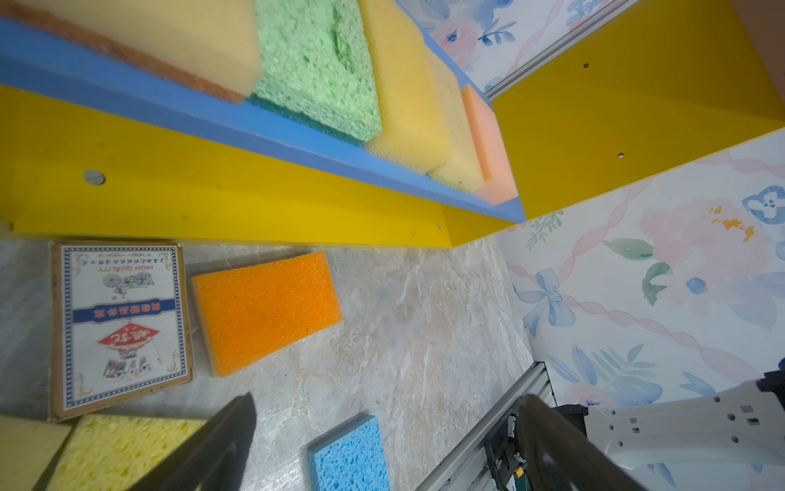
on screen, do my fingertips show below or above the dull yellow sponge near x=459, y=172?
In the image, the fingertips are below the dull yellow sponge near x=459, y=172.
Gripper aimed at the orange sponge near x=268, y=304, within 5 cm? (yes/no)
No
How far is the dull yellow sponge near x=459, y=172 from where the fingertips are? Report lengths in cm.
That's about 18.2 cm.
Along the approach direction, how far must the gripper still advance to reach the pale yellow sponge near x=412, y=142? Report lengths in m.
Still 0.122 m.
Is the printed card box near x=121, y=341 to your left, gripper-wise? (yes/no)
Yes
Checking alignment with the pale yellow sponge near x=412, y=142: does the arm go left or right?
It's right for the pale yellow sponge near x=412, y=142.
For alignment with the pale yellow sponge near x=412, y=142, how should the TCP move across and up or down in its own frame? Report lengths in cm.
You'd move 1.9 cm right and 6.8 cm up.
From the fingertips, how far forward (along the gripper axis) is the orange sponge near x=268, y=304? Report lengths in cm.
12.6 cm.
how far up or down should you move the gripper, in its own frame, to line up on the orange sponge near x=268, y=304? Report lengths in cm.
The gripper should go 5.1 cm down.
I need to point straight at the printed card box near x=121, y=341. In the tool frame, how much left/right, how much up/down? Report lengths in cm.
You'd move 15.3 cm left and 2.7 cm down.
